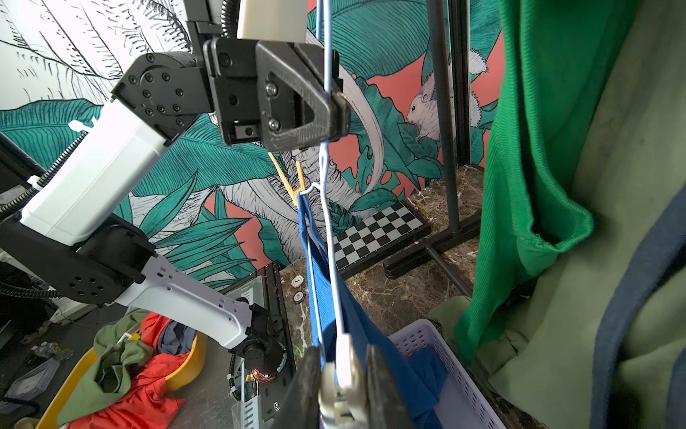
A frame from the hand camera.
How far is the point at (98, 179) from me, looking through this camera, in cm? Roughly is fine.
24
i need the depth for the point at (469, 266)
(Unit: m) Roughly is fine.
0.54
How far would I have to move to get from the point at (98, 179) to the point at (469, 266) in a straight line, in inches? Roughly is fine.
25
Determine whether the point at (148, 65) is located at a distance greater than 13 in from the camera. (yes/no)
no
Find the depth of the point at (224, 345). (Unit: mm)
425
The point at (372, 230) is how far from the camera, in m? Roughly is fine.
0.70
